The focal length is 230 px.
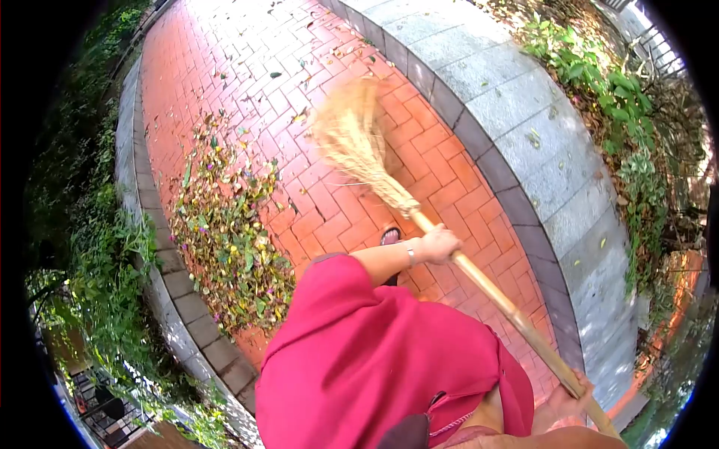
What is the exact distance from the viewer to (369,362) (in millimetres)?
158

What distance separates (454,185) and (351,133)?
0.58m

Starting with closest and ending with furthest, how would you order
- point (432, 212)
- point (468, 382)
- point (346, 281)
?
point (468, 382) → point (346, 281) → point (432, 212)

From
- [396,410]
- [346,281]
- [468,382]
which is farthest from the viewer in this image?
[346,281]

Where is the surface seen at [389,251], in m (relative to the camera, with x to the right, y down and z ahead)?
(0.027, 0.028, 0.415)

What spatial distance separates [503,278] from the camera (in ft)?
3.80

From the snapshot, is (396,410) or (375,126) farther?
(375,126)

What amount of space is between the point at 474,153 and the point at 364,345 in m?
1.13

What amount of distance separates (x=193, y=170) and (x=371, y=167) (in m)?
1.43

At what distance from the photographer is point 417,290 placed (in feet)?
3.93

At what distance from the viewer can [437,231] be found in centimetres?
50.0

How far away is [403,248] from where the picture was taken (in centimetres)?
43.5

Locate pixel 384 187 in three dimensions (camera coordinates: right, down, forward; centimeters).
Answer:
(2.7, -14.1, 65.4)

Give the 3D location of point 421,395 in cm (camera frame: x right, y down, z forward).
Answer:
(3.8, 12.9, 15.2)

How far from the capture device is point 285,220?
3.932 ft

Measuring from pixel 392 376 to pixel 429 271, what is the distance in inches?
41.47

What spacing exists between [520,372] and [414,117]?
46.62 inches

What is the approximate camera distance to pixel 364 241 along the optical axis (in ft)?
3.83

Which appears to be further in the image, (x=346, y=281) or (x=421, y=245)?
(x=421, y=245)

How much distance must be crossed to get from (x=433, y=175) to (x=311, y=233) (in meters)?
0.70

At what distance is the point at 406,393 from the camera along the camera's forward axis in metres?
0.15

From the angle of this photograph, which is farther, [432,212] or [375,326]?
[432,212]

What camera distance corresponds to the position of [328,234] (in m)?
1.17
